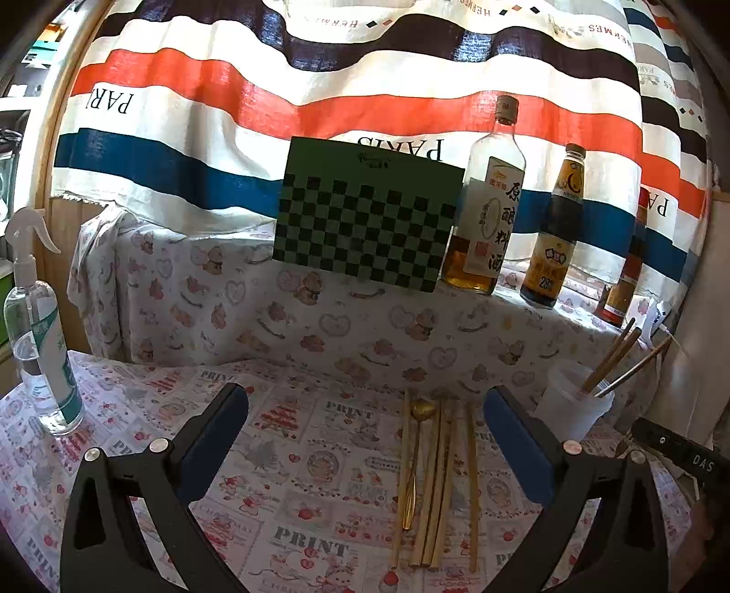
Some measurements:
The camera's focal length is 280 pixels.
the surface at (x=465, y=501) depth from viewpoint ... 19.8 cm
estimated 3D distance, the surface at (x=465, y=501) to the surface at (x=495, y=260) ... 26.7 cm
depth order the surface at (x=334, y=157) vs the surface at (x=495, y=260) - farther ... The surface at (x=495, y=260)
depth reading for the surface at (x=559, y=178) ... 29.2 cm
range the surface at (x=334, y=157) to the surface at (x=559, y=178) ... 30.9 cm
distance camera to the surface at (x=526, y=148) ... 28.5 cm
